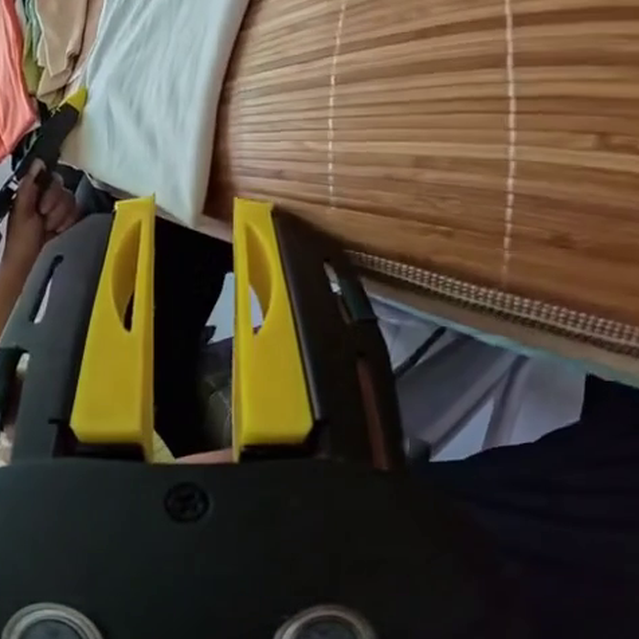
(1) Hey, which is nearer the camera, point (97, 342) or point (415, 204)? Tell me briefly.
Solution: Point (97, 342), it seems.
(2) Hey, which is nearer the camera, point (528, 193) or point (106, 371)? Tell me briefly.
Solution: Point (106, 371), it seems.
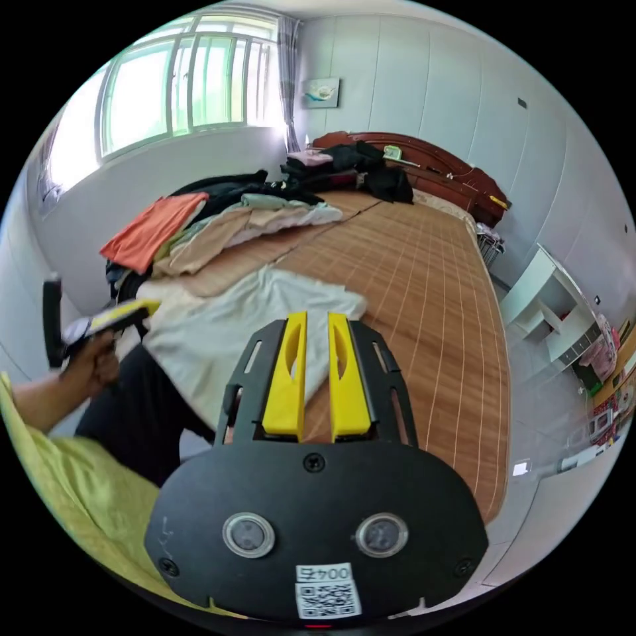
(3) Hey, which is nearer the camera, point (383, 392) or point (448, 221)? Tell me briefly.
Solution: Point (383, 392), it seems.
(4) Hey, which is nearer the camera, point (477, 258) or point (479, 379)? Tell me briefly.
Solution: Point (479, 379), it seems.
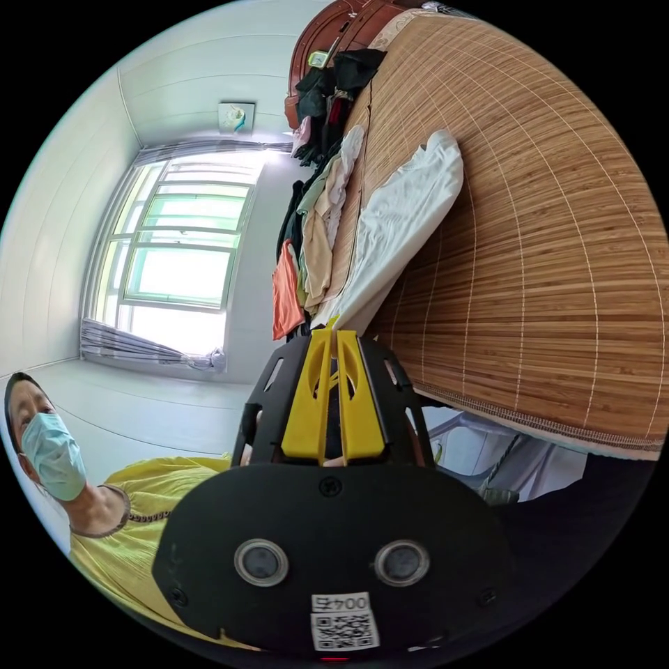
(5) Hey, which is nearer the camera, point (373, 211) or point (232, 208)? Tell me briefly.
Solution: Point (373, 211), it seems.
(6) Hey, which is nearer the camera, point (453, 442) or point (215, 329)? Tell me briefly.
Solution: Point (453, 442), it seems.
